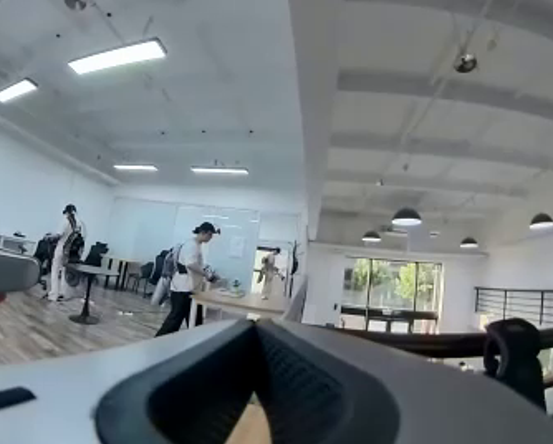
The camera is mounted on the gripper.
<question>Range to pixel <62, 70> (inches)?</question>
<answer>111.3 inches</answer>
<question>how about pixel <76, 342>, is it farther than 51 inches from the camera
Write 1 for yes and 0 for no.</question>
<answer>1</answer>
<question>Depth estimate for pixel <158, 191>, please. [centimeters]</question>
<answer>611.0 centimeters</answer>
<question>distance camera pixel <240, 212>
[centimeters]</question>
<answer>595.7 centimeters</answer>
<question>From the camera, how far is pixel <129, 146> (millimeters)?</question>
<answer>5504 millimeters</answer>
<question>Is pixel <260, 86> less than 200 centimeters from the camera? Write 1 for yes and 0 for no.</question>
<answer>0</answer>
